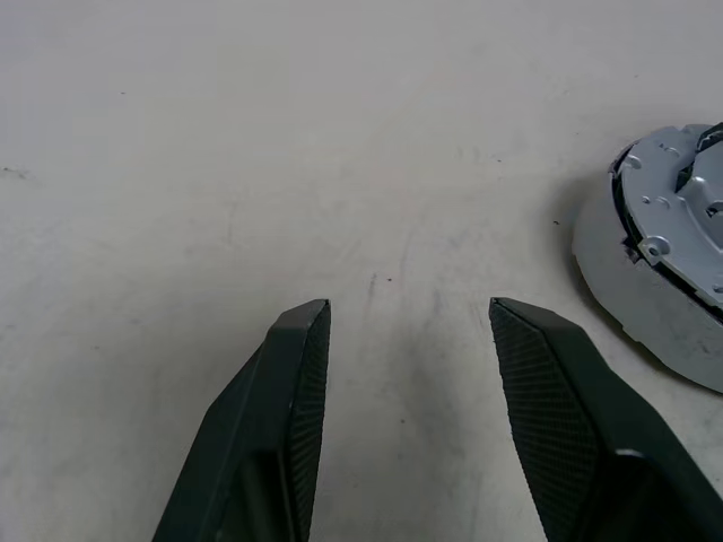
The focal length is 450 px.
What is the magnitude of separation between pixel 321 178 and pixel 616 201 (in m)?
0.101

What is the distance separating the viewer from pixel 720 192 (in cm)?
12.9

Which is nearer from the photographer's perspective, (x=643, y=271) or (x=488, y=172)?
(x=643, y=271)

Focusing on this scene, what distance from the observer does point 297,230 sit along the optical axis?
0.514 feet

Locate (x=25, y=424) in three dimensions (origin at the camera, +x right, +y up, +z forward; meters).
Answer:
(-0.087, -0.039, 0.113)

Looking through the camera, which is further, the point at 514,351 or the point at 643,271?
the point at 643,271

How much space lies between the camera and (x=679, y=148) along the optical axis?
0.499 feet

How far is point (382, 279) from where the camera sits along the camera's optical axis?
14.7 cm

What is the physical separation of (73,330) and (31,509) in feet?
0.158

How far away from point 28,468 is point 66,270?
0.199 ft

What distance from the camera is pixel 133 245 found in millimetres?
149

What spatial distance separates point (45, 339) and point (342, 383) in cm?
8.8

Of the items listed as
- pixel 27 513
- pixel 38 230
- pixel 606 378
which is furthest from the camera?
pixel 38 230

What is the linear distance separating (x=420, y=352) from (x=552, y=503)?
0.065 meters

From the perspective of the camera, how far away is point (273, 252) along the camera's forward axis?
0.497 feet

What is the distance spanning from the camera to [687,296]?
12.0 cm

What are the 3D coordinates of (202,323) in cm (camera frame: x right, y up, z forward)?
(-4.8, -1.5, 13.5)

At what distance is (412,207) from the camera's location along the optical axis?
0.164 metres

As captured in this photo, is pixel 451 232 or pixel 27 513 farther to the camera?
pixel 451 232

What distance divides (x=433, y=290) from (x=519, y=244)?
0.039m

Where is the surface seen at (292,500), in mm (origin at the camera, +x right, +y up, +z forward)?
(-10, -33, 63)

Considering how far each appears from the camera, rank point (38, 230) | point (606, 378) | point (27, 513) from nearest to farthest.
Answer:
point (606, 378) → point (27, 513) → point (38, 230)

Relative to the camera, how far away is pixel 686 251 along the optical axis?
0.124 m
